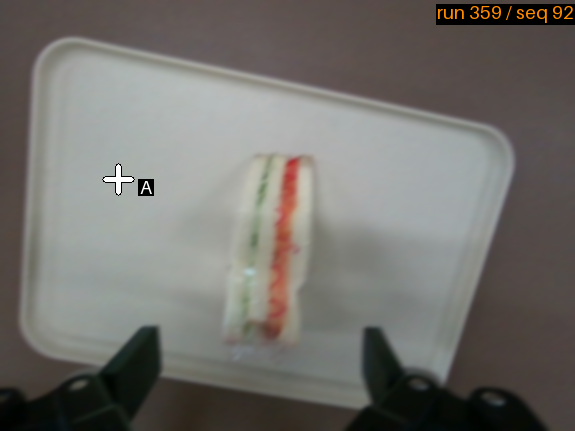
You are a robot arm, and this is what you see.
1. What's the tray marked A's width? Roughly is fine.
272 mm
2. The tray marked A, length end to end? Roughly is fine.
385 mm
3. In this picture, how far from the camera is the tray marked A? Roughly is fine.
283 mm
